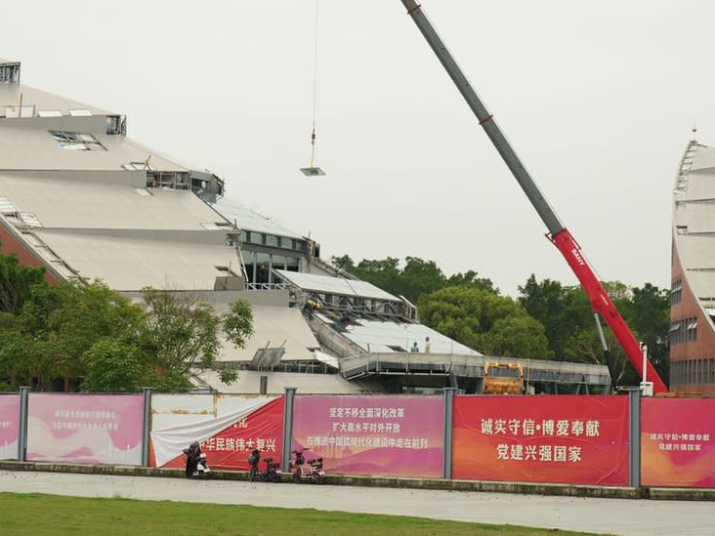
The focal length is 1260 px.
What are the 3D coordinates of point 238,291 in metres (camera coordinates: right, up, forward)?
(-7.05, -1.39, 74.51)

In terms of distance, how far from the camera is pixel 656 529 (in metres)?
21.4

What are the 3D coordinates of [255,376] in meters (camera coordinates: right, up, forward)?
(-5.39, -5.72, 66.22)

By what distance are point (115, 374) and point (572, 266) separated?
74.6ft

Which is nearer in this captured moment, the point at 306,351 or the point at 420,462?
the point at 420,462

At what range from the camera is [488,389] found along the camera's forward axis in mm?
75723

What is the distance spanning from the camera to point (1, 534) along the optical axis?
17861 millimetres

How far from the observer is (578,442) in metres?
30.9

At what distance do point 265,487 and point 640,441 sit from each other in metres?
9.38

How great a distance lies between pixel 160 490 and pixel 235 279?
49.1m

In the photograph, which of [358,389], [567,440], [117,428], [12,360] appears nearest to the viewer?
[567,440]

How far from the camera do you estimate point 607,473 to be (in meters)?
30.5

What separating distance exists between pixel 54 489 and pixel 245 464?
23.0 feet

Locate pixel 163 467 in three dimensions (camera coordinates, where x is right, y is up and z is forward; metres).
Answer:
(-5.60, -5.76, 36.21)

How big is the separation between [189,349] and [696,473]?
28041mm

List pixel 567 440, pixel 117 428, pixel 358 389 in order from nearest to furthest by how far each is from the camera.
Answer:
pixel 567 440 → pixel 117 428 → pixel 358 389

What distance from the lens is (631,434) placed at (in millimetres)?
30347

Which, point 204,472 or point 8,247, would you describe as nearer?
point 204,472

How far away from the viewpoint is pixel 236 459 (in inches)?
1390

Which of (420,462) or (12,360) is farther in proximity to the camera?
(12,360)

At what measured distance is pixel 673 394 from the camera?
5373 cm

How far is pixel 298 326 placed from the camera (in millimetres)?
76384

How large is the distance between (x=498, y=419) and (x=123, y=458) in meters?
11.7
